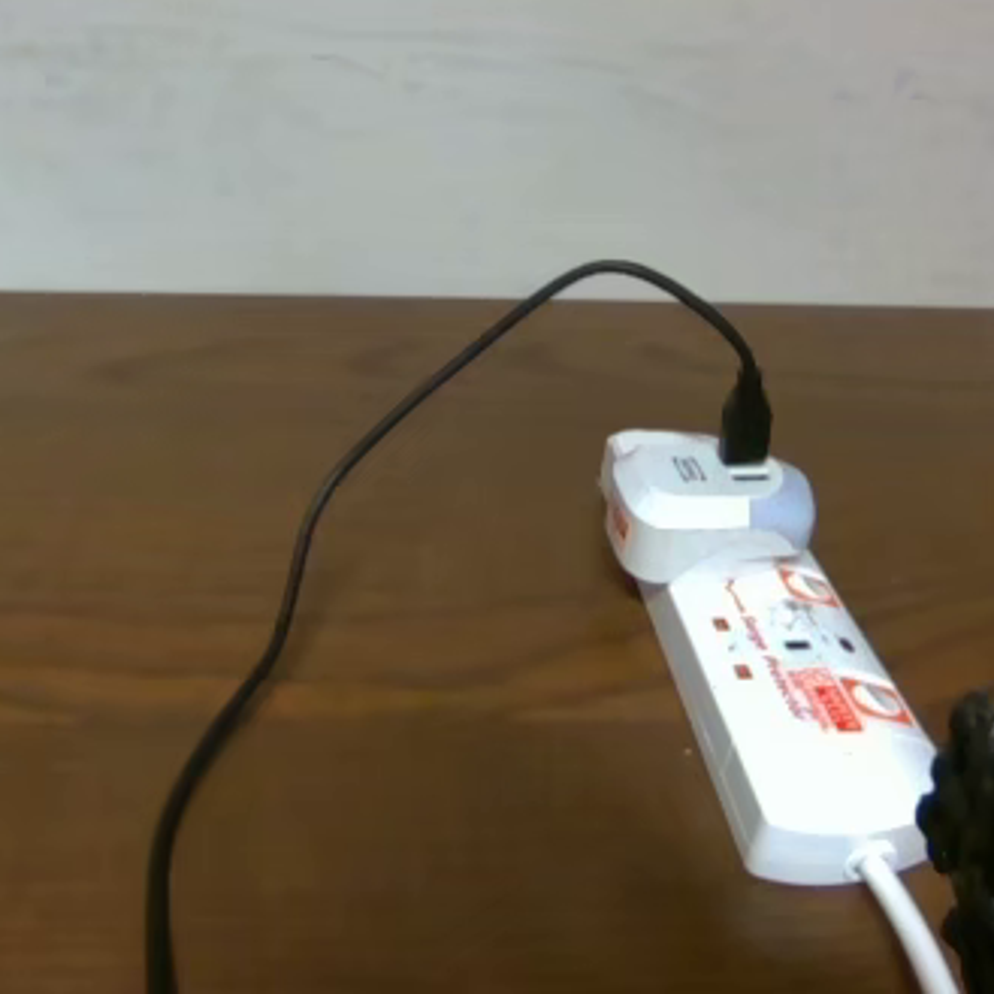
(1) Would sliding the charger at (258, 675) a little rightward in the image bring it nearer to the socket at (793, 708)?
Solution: Yes
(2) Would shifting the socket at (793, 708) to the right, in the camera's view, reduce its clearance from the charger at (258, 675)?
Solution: No
